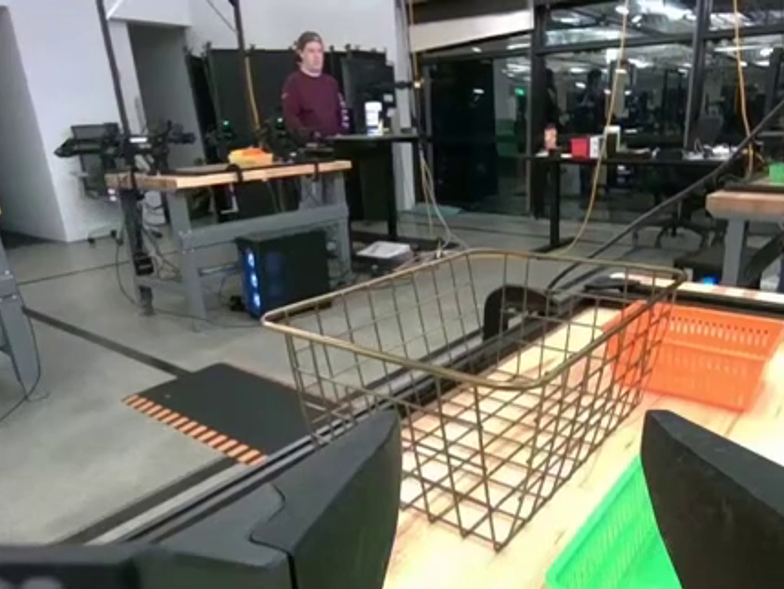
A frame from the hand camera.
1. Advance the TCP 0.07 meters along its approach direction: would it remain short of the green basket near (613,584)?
Yes
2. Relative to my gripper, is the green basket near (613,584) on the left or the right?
Right for the green basket near (613,584).
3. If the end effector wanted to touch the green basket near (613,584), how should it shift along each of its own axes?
Shift 0.063 meters to the right, 0.176 meters down and 0.152 meters forward.
